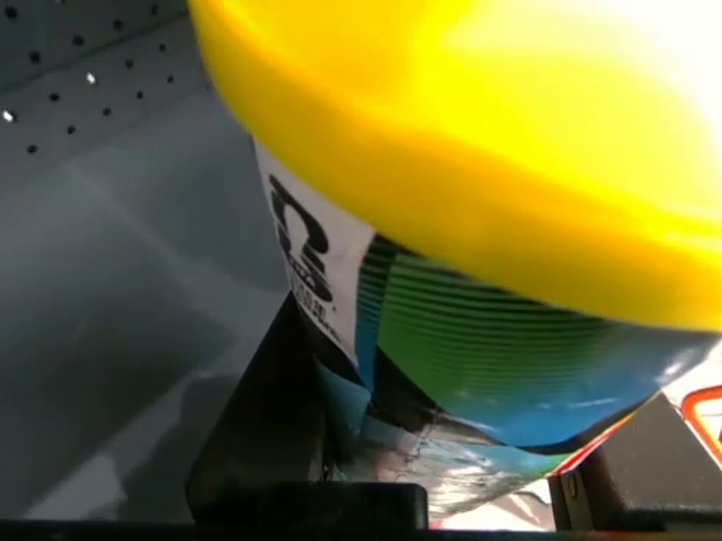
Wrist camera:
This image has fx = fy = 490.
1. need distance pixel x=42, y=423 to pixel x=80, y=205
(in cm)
about 12.4 cm
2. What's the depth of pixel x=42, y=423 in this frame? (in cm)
about 22.3 cm
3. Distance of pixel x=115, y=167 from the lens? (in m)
about 0.305 m
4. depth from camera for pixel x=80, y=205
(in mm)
about 288 mm
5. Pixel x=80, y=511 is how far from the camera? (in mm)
about 207 mm
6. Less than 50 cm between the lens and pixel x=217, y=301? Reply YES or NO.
YES
